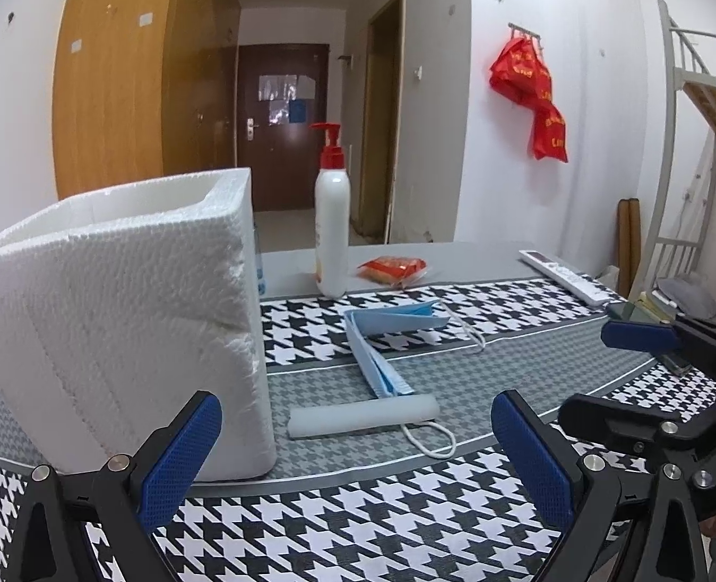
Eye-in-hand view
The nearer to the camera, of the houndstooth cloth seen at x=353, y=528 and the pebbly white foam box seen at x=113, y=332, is the pebbly white foam box.
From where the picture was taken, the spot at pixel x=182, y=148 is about 1.35 m away.
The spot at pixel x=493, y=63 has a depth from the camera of 1.05 m.
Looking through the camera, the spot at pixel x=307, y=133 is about 3.41 m away.
